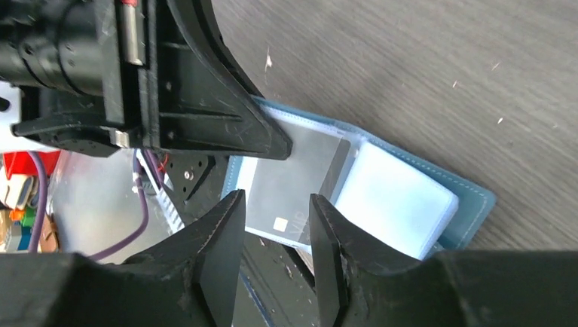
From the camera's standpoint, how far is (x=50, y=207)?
69.4cm

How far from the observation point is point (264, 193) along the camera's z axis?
219 mm

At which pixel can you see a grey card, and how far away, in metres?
[292,184], 0.216 metres

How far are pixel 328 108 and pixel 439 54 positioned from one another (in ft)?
0.289

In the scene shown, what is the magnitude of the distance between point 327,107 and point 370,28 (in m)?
0.066

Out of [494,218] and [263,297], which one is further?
[263,297]

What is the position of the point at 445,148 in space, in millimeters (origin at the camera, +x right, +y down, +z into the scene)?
(99, -9, 208)

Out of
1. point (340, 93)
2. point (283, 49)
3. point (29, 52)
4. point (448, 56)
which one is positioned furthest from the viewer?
point (283, 49)

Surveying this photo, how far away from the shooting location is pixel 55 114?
0.908ft

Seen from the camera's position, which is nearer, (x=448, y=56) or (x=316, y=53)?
(x=448, y=56)

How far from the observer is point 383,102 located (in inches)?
9.25

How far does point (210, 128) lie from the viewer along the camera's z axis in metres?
0.199

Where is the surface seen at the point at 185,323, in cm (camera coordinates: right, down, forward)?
(-2.0, 3.2, 6.3)

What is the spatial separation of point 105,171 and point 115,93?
41.1 centimetres

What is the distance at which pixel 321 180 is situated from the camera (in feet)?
0.697

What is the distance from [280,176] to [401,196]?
0.250ft

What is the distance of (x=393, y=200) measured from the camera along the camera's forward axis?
181 millimetres

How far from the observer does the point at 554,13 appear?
17.7 cm
